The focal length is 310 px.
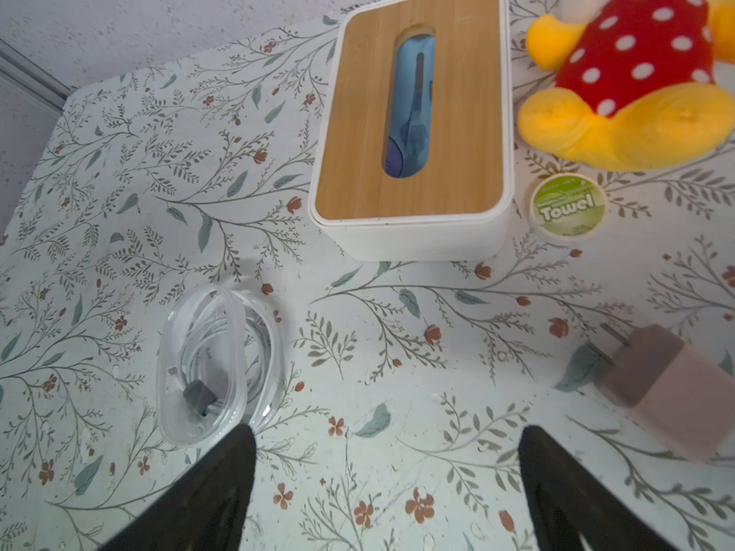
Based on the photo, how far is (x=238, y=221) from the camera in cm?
30.5

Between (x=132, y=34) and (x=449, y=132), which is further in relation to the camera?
(x=132, y=34)

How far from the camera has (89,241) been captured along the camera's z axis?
37.5cm

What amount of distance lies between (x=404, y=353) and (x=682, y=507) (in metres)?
0.158

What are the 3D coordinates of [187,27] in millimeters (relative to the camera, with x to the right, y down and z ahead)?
(-238, -309, 423)

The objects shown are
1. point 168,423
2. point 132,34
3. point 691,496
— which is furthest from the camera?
point 132,34

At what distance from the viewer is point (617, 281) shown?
179 millimetres

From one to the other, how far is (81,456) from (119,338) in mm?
95

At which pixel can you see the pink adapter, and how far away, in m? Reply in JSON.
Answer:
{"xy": [675, 390], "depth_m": 0.137}

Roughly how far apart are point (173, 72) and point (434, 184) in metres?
0.438

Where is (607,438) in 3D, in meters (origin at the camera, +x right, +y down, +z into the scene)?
(0.133, 0.083, 0.161)

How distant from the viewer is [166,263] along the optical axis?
321mm

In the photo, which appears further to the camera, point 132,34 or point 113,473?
point 132,34

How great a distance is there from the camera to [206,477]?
0.249 feet

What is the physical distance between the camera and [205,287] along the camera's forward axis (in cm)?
27.0

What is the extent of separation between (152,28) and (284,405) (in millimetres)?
499

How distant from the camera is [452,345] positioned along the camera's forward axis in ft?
0.666

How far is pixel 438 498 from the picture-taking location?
182 mm
